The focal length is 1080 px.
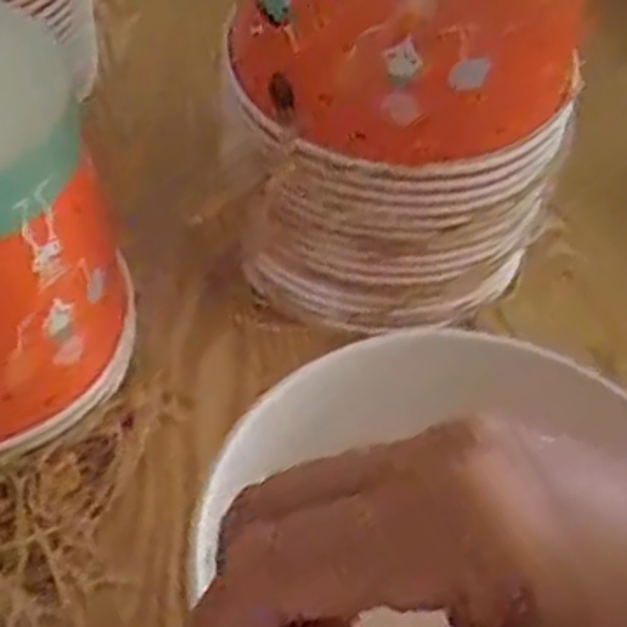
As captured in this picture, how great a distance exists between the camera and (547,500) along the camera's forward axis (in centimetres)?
22.1

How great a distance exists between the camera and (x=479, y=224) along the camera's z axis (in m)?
0.48

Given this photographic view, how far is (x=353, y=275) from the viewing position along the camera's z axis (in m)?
0.51

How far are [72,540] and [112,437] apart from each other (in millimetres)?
52

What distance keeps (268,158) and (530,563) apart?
282mm

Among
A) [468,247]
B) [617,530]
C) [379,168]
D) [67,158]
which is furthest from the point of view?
[468,247]

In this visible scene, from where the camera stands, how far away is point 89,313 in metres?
0.46

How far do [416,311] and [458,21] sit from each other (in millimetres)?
170

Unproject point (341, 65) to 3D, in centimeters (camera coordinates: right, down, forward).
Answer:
(1.1, -9.7, 41.9)

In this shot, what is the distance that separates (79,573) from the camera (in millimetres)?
434

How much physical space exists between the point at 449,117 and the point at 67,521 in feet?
0.74

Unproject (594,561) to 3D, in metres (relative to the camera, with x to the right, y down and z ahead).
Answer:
(0.055, 0.048, 0.217)

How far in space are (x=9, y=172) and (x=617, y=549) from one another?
0.864 ft

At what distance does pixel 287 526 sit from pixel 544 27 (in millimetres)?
278

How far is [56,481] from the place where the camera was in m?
0.45

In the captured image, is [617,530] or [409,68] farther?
[409,68]

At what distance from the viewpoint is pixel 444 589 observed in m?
0.22

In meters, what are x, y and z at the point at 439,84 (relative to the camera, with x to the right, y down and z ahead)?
(0.049, -0.090, 0.423)

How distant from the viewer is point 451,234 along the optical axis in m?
0.49

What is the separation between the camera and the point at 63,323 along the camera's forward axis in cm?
43.7

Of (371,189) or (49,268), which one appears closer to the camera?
(49,268)

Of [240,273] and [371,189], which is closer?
[371,189]

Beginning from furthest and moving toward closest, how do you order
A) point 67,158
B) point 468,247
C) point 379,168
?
1. point 468,247
2. point 379,168
3. point 67,158
